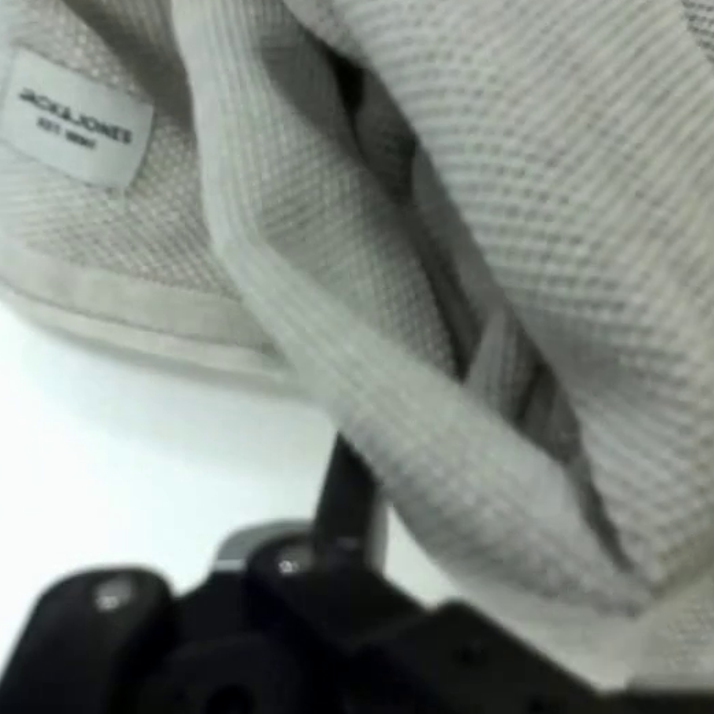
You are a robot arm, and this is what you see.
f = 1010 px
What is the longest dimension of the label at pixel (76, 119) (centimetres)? 3.0 centimetres
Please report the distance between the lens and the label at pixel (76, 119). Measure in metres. 0.199 metres
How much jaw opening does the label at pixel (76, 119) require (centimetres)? 1.9 centimetres
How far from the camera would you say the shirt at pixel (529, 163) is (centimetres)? 13.5 centimetres
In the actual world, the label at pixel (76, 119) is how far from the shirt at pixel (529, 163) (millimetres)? 108 millimetres
